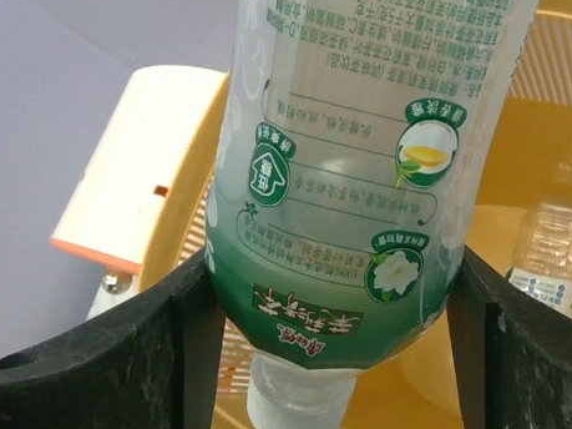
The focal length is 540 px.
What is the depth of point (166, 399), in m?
0.088
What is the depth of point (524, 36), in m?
0.102
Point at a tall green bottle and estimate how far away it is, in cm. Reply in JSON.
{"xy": [376, 132], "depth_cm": 9.8}
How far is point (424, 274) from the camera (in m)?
0.112
